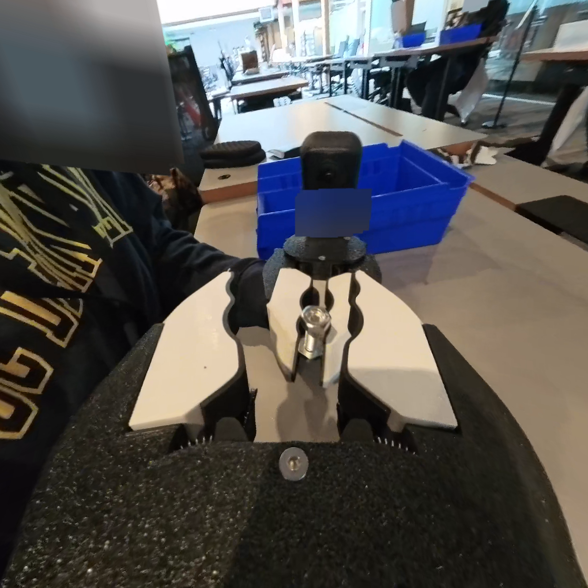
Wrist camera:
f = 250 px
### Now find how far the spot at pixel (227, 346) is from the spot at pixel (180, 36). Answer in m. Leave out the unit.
6.24

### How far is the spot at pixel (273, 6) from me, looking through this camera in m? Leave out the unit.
4.47

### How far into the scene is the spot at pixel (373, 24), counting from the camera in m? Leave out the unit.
4.39

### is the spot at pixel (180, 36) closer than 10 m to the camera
Yes

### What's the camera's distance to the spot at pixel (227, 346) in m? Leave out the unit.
0.08

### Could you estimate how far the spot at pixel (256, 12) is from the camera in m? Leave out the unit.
4.31

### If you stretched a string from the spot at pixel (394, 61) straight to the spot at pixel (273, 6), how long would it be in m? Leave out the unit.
3.38

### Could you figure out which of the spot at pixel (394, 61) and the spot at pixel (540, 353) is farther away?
spot at pixel (394, 61)

